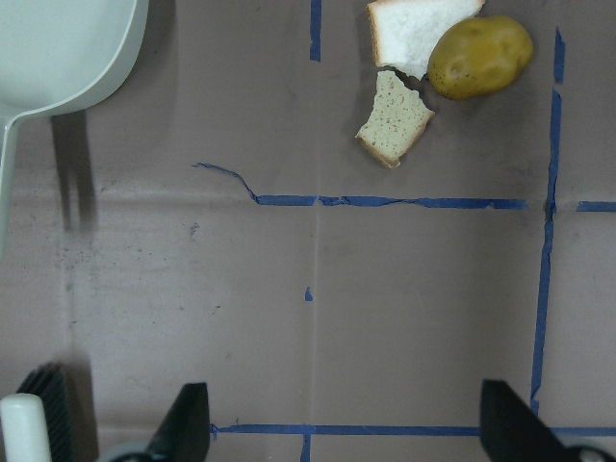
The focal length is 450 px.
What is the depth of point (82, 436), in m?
0.468
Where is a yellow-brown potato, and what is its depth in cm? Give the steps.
Pixel: (482, 53)
Opposite edges: (428, 67), (532, 44)
Apparent span = sqrt((532 - 428)**2 + (67 - 44)**2) = 107 px
True span ~ 8.9 cm
Depth = focal length * true span / apparent span = 450 * 8.9 / 107 = 37.4 cm
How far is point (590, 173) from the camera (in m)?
0.443
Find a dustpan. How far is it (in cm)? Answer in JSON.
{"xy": [69, 52], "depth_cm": 42.6}
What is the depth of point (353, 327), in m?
0.458
